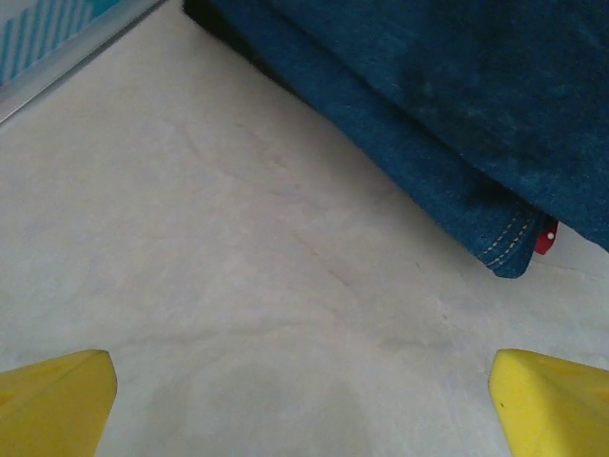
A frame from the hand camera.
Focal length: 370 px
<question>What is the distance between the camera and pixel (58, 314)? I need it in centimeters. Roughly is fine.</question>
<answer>16 cm.</answer>
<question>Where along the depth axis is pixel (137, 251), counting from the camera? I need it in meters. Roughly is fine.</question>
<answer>0.18 m.</answer>
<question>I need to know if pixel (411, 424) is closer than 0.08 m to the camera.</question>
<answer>No.</answer>
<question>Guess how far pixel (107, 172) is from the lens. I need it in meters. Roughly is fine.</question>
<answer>0.19 m.</answer>
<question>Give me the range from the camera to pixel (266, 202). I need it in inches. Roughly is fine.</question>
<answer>8 in.</answer>
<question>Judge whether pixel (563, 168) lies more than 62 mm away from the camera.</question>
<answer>Yes.</answer>
